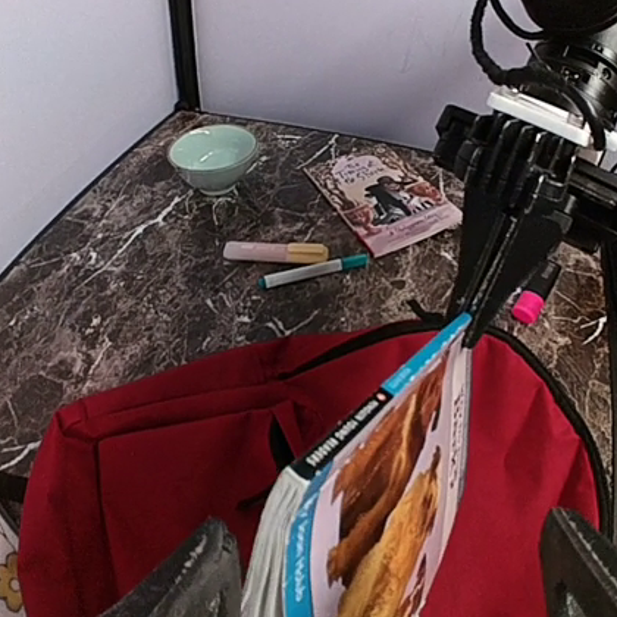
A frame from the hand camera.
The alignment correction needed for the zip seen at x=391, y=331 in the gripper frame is 0.5 centimeters right and 12.8 centimeters down.
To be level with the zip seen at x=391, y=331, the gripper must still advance 30.6 centimeters.
